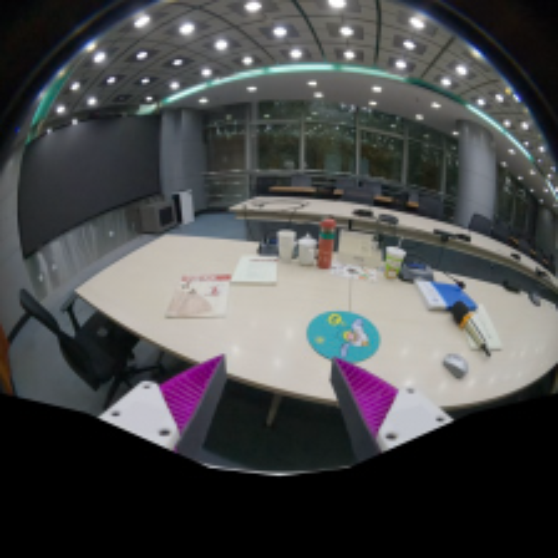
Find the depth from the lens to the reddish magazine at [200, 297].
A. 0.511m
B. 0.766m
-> B. 0.766m
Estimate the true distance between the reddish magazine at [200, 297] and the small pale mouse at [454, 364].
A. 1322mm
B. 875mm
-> B. 875mm
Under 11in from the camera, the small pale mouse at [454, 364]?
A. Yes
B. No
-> B. No
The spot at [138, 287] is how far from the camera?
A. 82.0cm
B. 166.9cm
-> A. 82.0cm
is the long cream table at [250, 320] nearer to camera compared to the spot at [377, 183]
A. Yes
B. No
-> A. Yes
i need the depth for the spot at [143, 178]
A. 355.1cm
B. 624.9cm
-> A. 355.1cm
